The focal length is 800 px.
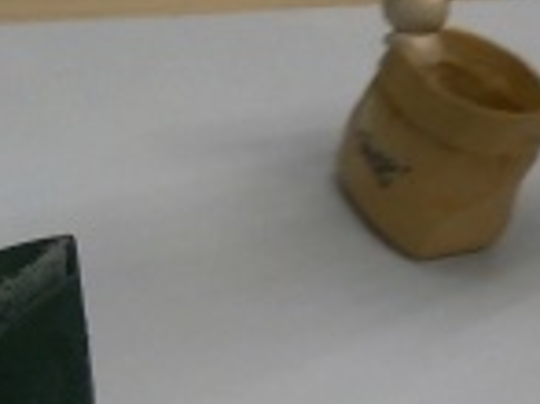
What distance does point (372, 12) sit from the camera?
55.1 cm

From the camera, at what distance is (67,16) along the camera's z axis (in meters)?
0.471

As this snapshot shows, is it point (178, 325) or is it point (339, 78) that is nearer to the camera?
point (178, 325)

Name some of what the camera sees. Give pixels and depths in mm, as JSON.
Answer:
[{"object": "small tan pouch-shaped cup", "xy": [446, 148], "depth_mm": 305}]

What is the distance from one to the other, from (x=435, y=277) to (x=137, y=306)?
0.125 metres

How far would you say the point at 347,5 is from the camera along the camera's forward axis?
58.0cm

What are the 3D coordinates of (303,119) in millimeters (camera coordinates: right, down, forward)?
(18, -42, 413)

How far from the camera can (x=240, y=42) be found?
46.8 cm

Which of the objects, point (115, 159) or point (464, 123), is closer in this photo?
point (464, 123)

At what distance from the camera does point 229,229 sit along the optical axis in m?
0.330

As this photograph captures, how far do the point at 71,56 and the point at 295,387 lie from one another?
22.0cm

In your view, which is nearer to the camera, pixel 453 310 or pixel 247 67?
pixel 453 310

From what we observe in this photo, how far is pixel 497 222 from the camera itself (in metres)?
0.340

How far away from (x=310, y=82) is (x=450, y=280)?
16.1 centimetres

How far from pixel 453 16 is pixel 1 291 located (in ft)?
1.822

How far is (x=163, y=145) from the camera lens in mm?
367

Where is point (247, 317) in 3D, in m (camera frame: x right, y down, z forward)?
(-0.007, 0.042, 0.292)

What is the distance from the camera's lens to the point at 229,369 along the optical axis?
0.271m
